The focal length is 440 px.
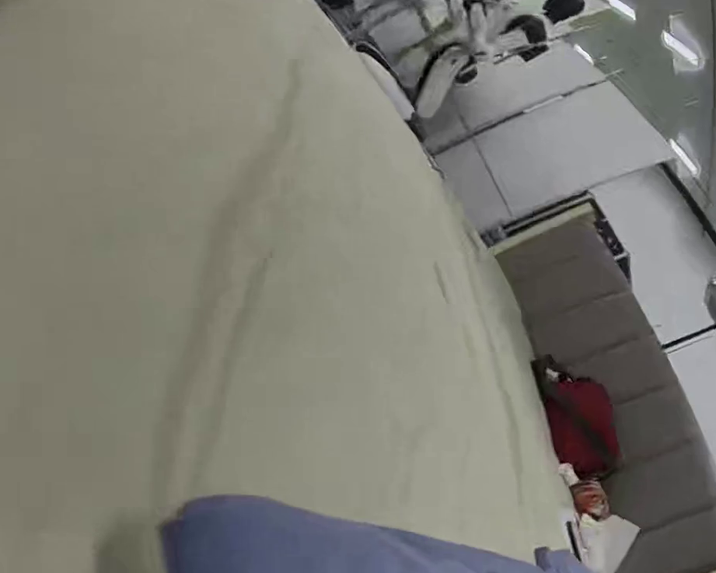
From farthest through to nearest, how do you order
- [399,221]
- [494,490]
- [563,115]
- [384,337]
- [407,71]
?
[407,71]
[563,115]
[399,221]
[494,490]
[384,337]

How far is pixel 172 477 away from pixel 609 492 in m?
1.05

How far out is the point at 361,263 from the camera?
12.62 inches

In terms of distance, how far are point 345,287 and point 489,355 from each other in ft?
1.28

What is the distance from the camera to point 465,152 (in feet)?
11.06

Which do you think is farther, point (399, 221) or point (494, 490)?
point (399, 221)

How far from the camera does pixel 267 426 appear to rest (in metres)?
0.15

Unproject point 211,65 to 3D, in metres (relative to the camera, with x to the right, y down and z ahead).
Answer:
(-0.093, -0.141, 0.255)

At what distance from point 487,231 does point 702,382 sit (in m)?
5.21

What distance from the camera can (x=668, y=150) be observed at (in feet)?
7.93

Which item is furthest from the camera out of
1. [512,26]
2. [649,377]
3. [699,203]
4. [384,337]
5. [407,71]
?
[699,203]

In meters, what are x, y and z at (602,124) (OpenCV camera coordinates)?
(1.664, -1.277, 2.794)

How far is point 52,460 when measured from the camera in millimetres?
81

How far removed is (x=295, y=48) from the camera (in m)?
0.45

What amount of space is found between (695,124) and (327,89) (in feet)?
29.98

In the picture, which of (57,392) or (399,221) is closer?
(57,392)

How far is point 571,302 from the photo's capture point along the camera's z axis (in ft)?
3.81

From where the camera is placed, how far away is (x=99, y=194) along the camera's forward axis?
5.28 inches

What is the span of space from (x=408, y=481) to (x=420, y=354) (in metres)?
0.13

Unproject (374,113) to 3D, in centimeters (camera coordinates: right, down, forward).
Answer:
(1.7, -27.8, 69.0)

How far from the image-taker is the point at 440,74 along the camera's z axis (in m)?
2.41

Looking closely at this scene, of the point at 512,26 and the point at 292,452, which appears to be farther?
the point at 512,26

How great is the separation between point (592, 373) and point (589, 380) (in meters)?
0.08
